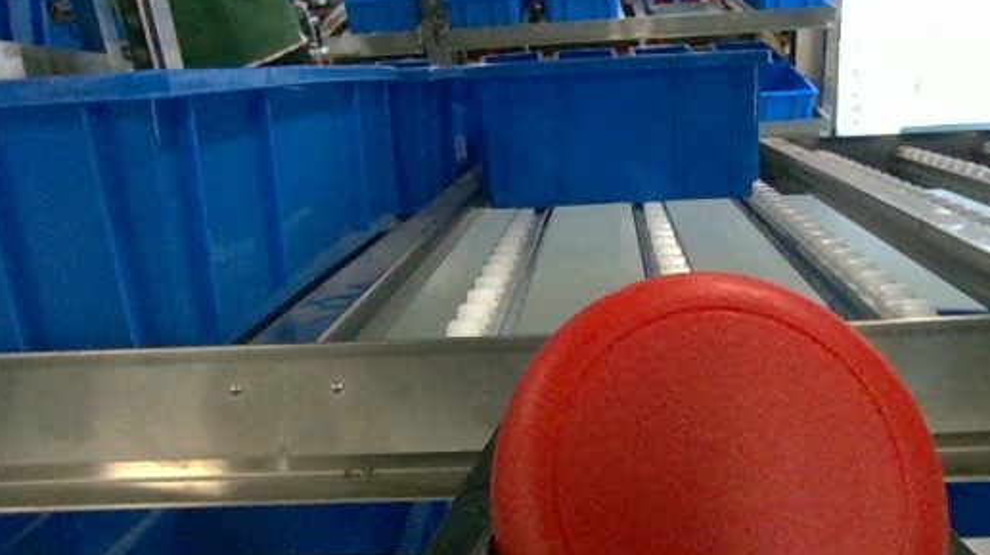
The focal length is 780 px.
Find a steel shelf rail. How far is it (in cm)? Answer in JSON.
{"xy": [232, 414], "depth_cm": 42.2}
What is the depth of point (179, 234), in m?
0.423
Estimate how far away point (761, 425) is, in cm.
6.6
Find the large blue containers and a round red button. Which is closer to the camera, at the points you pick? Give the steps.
Large blue containers: at (192, 192), depth ~ 42.8 cm
Round red button: at (722, 481), depth ~ 6.4 cm
Depths: 6.4 < 42.8
Closer to the camera: round red button
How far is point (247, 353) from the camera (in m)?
0.410
